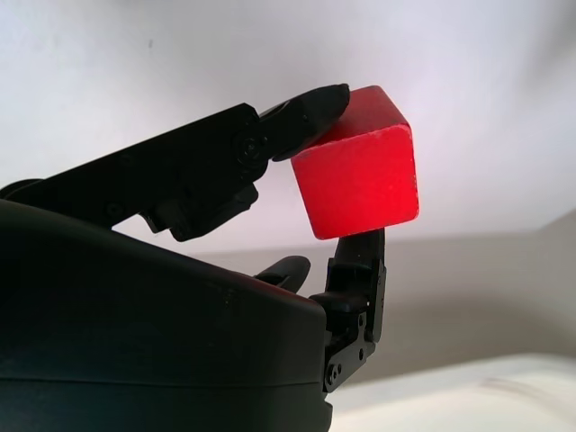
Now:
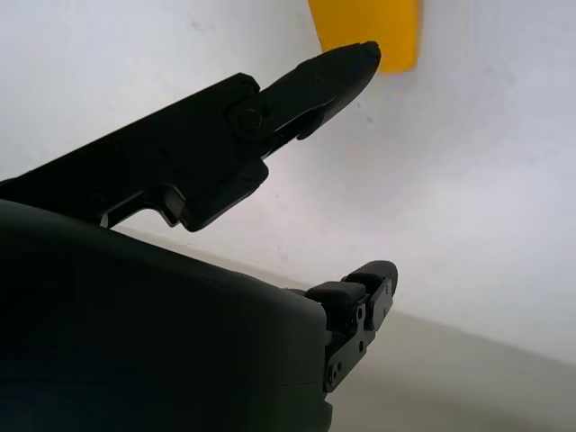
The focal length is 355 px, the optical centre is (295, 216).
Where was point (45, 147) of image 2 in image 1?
out of view
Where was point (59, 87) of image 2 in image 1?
out of view
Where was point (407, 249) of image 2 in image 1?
[270, 180]
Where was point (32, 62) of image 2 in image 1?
out of view
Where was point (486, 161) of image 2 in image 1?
[289, 61]
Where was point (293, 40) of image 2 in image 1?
out of view
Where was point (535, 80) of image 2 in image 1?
out of view
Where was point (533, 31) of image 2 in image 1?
out of view
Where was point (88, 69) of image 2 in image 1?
out of view
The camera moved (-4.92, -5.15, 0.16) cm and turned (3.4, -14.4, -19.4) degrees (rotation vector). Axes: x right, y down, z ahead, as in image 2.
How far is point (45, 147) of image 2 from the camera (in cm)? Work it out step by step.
Same point in image 1: out of view, so can't triangulate
Estimated depth ≈ 44.9 cm
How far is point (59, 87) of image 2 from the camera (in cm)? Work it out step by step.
Same point in image 1: out of view, so can't triangulate
Estimated depth ≈ 34.6 cm
